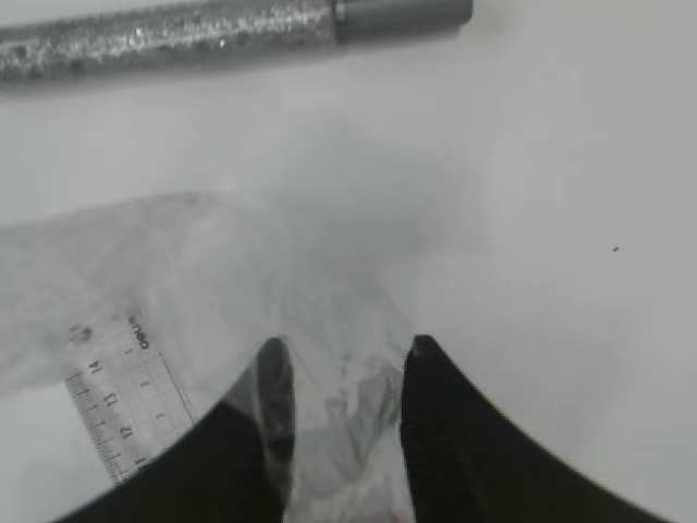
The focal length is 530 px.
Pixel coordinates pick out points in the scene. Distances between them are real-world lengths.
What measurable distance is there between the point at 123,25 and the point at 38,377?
0.101 metres

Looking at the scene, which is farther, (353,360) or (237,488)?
(353,360)

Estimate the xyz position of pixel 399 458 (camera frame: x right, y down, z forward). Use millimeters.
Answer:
(13, 59, 146)

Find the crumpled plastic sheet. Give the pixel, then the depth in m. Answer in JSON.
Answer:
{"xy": [219, 263], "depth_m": 0.144}

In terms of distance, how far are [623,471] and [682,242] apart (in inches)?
2.78

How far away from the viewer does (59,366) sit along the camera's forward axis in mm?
154

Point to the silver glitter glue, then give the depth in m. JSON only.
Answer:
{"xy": [219, 33], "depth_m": 0.129}

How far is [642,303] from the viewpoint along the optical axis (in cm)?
15.4

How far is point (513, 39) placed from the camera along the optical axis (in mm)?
141

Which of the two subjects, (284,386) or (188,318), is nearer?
(284,386)

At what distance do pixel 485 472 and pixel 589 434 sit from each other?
0.357 ft

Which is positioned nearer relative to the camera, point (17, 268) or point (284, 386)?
point (284, 386)

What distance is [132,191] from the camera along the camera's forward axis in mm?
146

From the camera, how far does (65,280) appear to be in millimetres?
149

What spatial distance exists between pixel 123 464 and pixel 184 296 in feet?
0.179

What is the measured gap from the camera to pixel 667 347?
0.511 ft

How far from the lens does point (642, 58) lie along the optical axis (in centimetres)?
14.2

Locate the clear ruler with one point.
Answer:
(123, 409)

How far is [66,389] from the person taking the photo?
6.12 inches

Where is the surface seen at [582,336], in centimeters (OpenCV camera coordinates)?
(6.7, 2.7, 15.5)
